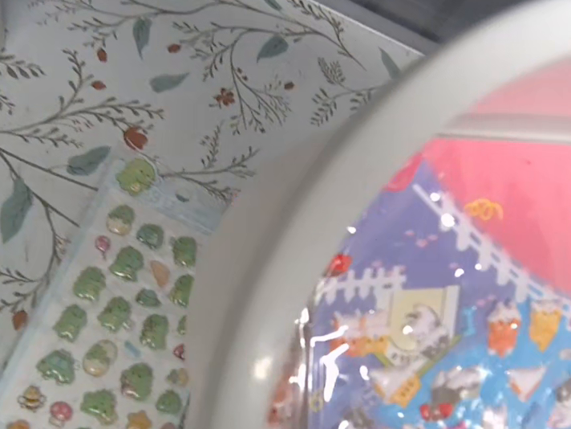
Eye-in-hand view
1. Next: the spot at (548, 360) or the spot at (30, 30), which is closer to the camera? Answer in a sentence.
Between the spot at (548, 360) and the spot at (30, 30), the one that comes first in depth is the spot at (548, 360).
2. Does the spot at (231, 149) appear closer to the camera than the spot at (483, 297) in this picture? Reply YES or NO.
NO
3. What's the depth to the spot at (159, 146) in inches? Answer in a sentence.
Judging by eye, the spot at (159, 146) is 13.7 inches from the camera.
